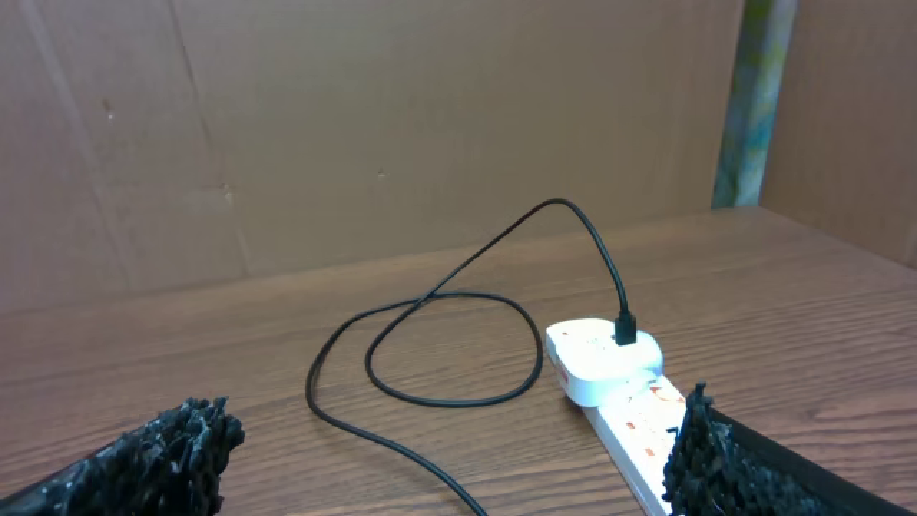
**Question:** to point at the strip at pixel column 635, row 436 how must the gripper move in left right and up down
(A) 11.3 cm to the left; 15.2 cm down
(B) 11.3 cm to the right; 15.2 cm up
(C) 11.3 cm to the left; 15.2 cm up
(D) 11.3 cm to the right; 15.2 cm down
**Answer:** (D)

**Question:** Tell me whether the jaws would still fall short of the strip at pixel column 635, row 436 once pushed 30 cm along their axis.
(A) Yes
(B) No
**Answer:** (B)

